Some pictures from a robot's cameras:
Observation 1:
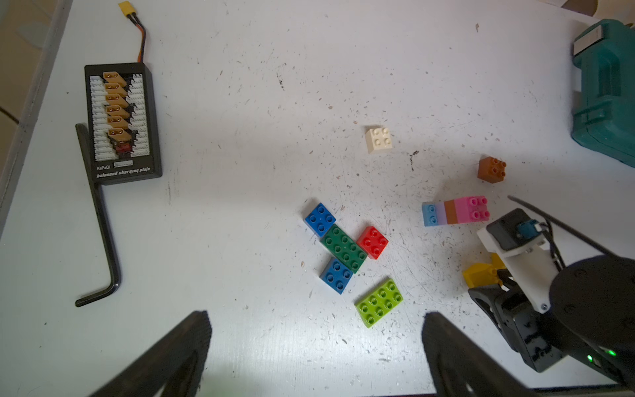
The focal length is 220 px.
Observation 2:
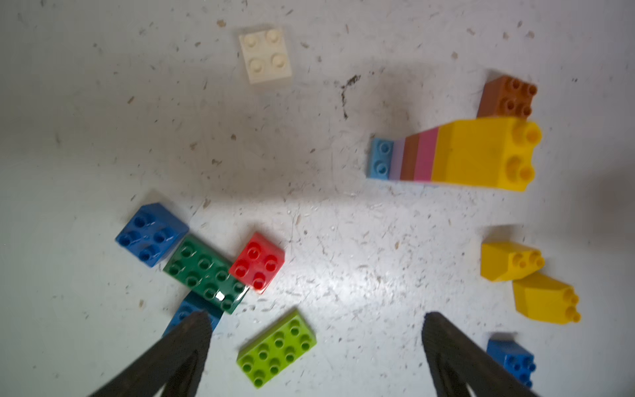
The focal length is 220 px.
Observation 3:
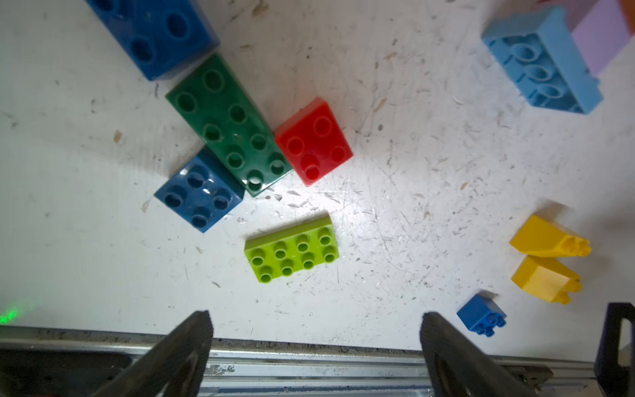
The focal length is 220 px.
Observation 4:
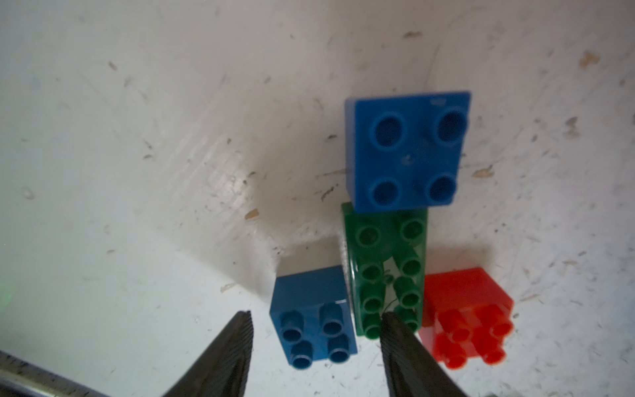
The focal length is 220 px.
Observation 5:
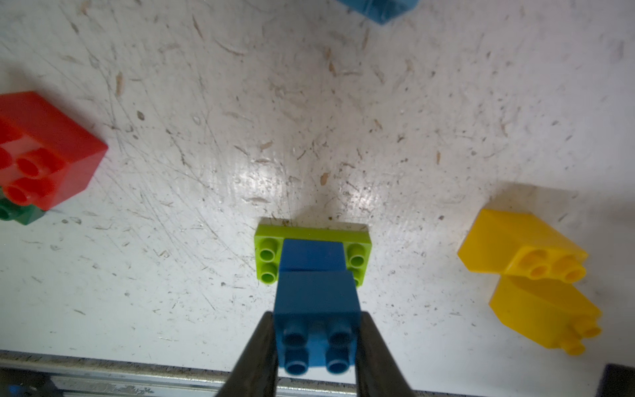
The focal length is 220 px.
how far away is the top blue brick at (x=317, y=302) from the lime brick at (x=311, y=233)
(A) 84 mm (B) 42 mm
(B)
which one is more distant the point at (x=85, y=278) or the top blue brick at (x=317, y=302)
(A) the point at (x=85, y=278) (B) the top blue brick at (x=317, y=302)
(A)
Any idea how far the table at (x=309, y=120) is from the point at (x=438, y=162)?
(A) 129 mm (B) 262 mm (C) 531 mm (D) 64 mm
(D)
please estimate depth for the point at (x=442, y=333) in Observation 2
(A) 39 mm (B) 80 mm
(B)
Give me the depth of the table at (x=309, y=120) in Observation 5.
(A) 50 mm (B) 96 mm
(B)
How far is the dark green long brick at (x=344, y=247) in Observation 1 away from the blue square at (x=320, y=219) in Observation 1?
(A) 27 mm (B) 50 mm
(B)
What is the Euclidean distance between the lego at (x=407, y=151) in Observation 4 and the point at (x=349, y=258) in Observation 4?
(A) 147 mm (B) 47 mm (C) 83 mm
(B)
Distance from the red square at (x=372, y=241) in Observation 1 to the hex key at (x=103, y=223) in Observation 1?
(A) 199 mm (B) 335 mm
(B)
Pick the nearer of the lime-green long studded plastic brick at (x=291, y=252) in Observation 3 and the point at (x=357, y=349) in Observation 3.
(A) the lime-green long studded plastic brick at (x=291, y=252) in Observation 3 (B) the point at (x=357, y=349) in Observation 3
(A)
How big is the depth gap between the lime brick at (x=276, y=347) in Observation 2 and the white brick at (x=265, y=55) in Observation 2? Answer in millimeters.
27 mm
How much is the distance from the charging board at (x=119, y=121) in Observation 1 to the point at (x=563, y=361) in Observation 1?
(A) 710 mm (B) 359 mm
(A)
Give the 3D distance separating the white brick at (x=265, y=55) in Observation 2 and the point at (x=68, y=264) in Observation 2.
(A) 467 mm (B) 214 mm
(B)
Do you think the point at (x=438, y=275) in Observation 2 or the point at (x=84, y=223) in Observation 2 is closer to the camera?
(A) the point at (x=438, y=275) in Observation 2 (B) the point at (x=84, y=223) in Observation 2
(B)
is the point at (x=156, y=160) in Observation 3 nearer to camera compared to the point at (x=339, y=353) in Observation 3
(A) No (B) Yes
(B)
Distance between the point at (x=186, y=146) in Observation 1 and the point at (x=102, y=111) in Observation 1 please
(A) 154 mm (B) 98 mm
(B)
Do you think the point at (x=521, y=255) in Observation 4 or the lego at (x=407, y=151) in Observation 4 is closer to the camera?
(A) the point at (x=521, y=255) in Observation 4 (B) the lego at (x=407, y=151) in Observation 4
(B)
